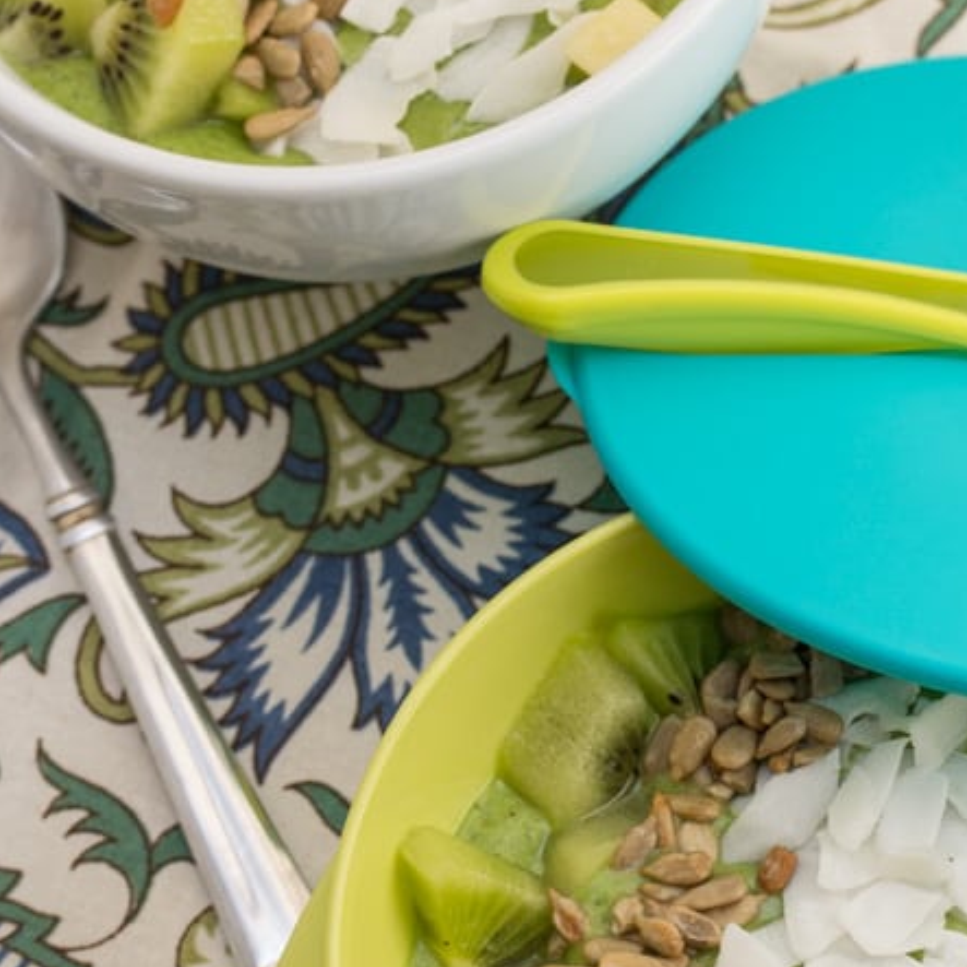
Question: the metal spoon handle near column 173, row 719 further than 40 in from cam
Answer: No.

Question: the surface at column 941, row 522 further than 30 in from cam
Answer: No.

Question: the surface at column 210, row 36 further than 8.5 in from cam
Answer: Yes.

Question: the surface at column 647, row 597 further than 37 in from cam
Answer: No.

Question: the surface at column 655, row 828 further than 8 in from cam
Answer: Yes.

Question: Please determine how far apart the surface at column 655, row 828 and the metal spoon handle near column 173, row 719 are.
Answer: 7.3 cm.

